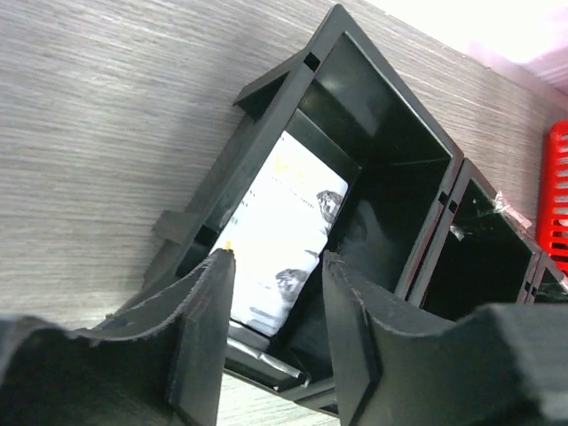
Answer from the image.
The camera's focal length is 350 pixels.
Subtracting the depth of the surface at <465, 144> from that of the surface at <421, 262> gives -144 mm.
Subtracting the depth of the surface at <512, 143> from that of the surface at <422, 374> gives -333 mm.
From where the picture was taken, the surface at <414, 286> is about 194 mm away.
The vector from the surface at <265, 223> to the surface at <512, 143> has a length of 323 mm.
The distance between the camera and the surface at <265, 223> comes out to 224 mm.
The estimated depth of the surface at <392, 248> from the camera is 208 mm.
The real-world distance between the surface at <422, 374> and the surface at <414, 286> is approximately 152 mm.
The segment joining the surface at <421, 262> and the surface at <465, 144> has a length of 201 mm.
